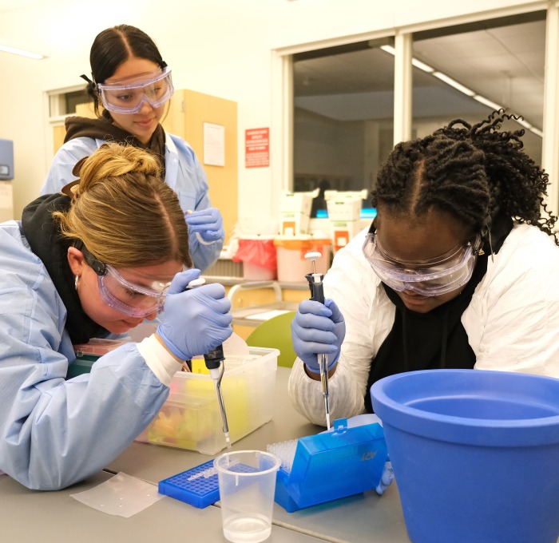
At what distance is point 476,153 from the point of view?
44.6 inches

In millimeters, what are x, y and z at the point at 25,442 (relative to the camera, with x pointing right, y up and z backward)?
(-394, -266, -913)

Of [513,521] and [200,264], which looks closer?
[513,521]

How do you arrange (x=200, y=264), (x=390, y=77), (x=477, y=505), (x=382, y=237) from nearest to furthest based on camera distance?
(x=477, y=505)
(x=382, y=237)
(x=200, y=264)
(x=390, y=77)

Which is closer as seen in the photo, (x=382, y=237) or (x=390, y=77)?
(x=382, y=237)

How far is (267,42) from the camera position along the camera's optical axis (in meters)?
4.00

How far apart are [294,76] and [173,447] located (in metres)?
3.47

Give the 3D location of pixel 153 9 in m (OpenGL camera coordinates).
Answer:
(-0.95, 1.98, -4.45)

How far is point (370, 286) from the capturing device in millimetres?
1340

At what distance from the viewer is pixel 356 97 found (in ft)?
13.5

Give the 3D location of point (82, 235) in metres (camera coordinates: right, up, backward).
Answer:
(-0.37, 0.07, -1.10)

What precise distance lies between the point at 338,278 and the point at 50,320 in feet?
2.13

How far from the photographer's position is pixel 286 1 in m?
3.86

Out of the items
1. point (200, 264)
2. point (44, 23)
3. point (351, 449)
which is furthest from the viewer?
point (44, 23)

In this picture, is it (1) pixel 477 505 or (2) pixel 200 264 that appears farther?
(2) pixel 200 264

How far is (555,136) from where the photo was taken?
3.23m

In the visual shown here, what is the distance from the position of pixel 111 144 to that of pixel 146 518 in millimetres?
782

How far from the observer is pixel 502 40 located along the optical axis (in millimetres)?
3518

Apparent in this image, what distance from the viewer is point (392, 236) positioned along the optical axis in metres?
1.10

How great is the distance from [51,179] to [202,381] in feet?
4.14

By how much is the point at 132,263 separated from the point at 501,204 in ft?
2.57

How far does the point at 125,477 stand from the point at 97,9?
15.6ft

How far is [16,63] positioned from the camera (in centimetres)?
539
